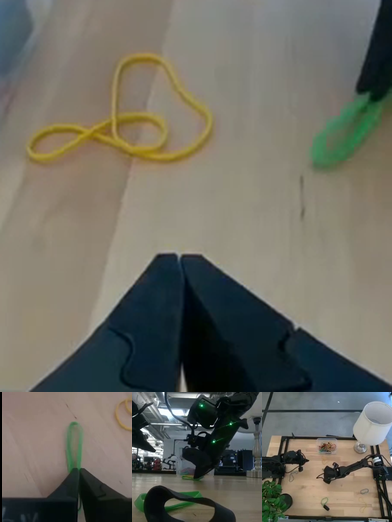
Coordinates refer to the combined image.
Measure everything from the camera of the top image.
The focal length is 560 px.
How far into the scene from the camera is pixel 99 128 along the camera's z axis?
0.850 ft

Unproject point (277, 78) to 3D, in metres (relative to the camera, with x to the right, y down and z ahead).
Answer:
(0.038, -0.057, 0.281)

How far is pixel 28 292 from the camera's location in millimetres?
208

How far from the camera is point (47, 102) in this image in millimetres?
272

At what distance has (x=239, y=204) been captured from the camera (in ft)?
0.77

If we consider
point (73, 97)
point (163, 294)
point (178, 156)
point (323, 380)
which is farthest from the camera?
point (73, 97)

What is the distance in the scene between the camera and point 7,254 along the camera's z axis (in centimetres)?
21.9

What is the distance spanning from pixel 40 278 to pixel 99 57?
13.4cm

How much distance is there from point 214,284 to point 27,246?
146 mm

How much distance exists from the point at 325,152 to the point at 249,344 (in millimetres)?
188

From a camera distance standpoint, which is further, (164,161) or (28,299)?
(164,161)

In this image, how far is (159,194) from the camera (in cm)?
23.8

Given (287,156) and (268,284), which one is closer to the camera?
(268,284)

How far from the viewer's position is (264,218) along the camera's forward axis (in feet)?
0.76

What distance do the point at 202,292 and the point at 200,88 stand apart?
0.20m

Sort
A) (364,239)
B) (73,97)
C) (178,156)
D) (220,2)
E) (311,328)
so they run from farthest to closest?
(220,2), (73,97), (178,156), (364,239), (311,328)

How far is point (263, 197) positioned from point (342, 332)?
2.44 inches

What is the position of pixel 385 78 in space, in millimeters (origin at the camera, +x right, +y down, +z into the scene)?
(84, -53, 266)

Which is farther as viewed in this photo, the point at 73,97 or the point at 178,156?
the point at 73,97

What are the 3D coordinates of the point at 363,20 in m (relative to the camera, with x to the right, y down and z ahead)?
(0.086, -0.093, 0.308)

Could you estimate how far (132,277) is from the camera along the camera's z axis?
213 mm

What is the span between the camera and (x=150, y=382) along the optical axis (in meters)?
0.06
